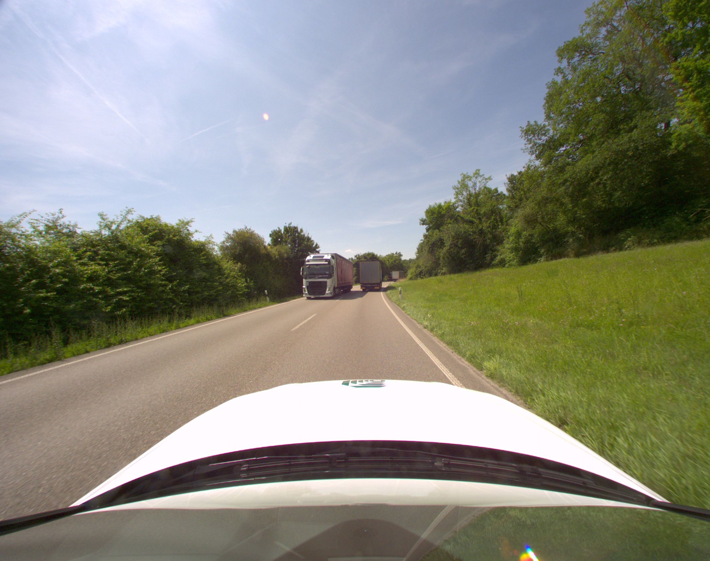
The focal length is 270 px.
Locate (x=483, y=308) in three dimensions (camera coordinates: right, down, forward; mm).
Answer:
(4817, 1143, 10396)

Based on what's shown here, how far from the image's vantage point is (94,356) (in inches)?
230

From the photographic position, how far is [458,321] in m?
8.75

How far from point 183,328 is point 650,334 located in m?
12.2

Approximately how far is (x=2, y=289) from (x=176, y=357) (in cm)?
517

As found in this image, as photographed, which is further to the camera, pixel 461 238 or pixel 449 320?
pixel 461 238

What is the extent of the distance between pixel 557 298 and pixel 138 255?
627 inches

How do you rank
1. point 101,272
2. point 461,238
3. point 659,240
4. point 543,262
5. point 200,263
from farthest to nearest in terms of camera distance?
1. point 461,238
2. point 543,262
3. point 659,240
4. point 200,263
5. point 101,272

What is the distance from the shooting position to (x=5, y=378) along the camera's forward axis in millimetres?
4554

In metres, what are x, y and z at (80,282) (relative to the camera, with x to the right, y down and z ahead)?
(-8.44, 0.10, 8.02)

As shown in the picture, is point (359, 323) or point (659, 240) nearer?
point (359, 323)

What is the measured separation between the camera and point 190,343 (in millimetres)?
6830

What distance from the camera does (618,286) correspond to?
8.06 metres

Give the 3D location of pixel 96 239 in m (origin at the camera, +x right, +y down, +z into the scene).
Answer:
(-9.69, -1.44, 9.75)

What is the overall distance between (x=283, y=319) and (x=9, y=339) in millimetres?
6804

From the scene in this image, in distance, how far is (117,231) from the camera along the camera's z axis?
10.3m

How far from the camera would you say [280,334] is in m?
7.77

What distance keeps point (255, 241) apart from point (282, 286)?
5.32 m

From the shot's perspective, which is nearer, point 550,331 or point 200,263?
point 550,331

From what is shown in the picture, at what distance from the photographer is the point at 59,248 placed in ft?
26.4

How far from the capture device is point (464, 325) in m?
8.04

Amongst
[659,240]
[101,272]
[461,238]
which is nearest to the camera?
[101,272]

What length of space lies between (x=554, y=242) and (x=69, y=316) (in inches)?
1263
